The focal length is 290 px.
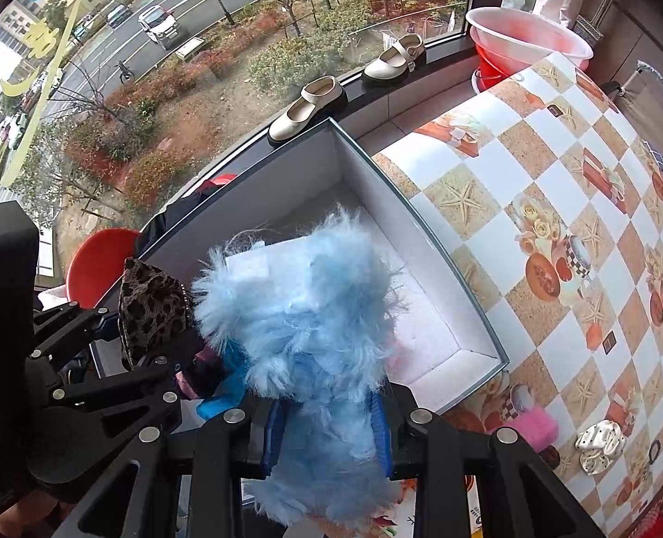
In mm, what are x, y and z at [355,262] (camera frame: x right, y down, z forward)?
(8, -2, 92)

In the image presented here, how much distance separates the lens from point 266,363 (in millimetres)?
87

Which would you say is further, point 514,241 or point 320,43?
point 320,43

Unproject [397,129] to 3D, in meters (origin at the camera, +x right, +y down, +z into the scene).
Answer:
(0.226, -0.485, 0.889)

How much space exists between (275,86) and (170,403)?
5.339ft

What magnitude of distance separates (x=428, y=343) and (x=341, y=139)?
0.184m

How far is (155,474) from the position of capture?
0.147ft

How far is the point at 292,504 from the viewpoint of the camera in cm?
8.7

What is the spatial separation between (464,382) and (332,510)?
0.373ft

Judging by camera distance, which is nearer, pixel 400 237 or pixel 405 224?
pixel 405 224

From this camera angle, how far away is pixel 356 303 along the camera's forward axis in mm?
91

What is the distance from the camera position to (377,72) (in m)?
0.674

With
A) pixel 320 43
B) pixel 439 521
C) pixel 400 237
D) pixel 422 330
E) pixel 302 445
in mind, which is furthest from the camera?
pixel 320 43

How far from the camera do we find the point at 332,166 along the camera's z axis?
0.246 metres

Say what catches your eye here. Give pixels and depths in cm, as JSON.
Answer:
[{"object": "checkered table", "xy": [558, 180], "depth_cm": 24.8}, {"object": "fluffy light-blue plush", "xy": [307, 333], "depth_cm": 9.0}, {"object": "pink sponge", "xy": [534, 427], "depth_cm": 18.5}, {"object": "leopard fabric", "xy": [152, 312], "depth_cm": 12.9}]

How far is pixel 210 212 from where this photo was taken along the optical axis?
201 mm

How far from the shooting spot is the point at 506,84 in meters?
0.280

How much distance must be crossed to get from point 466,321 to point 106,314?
241 millimetres
